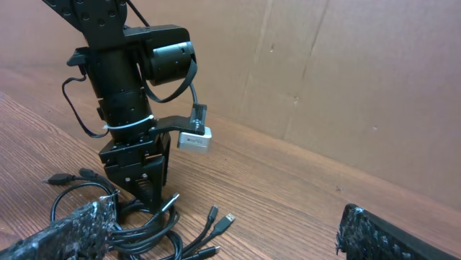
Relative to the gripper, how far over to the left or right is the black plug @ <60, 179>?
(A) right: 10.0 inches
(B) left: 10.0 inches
B
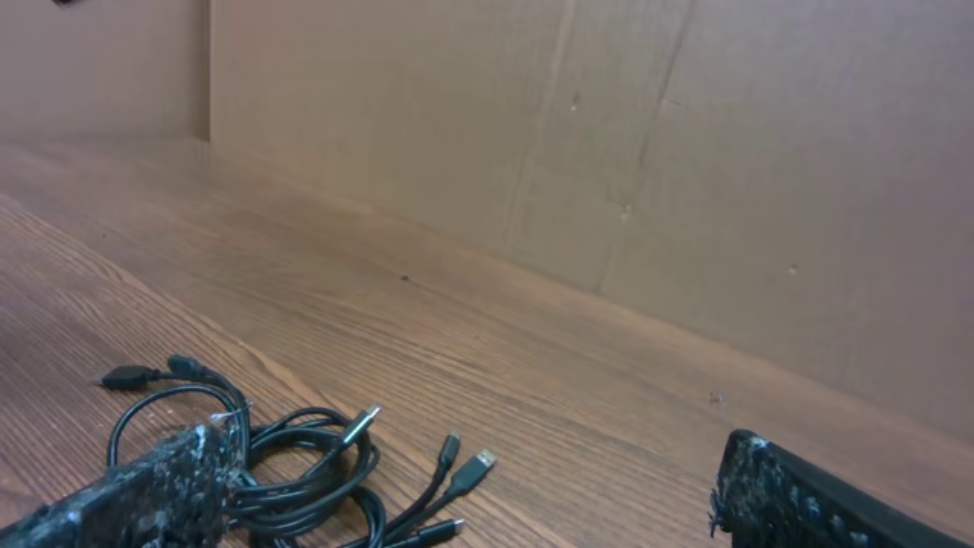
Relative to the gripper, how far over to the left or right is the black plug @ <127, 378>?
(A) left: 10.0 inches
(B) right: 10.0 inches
A
